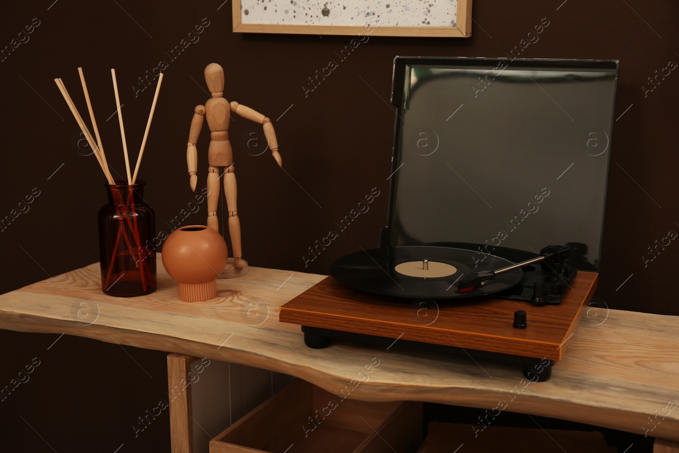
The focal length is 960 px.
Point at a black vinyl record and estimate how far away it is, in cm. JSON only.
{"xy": [410, 286], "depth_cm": 117.0}
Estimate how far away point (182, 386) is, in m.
1.256
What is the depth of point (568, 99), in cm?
134.6
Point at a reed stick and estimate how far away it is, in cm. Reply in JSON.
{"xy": [94, 125], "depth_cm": 138.5}
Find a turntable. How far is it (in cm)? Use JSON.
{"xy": [480, 215], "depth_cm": 140.1}
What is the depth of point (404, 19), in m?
1.507
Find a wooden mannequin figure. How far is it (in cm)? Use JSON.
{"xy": [223, 153], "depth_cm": 143.6}
